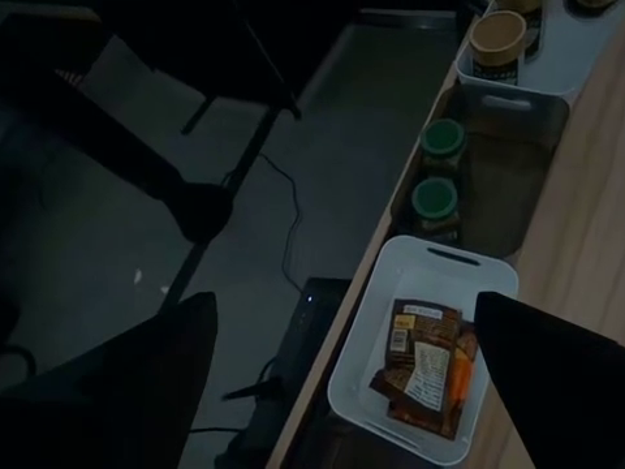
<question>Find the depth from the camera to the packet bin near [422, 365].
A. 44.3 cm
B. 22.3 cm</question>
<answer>A</answer>
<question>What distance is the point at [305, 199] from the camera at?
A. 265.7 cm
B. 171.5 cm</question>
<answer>B</answer>
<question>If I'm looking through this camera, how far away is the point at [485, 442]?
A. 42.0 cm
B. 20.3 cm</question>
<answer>A</answer>
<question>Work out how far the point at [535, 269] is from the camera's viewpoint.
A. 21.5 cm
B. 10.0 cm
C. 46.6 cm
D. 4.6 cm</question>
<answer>C</answer>
